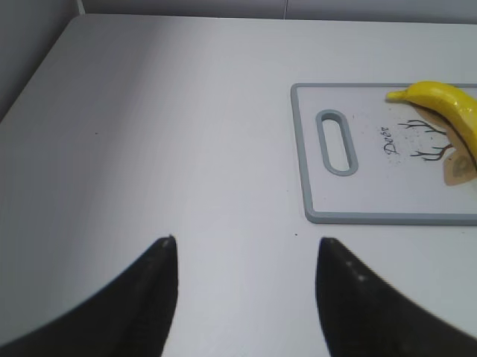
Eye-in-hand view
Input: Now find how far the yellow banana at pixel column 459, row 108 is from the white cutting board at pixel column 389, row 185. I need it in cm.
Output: 14.3 cm.
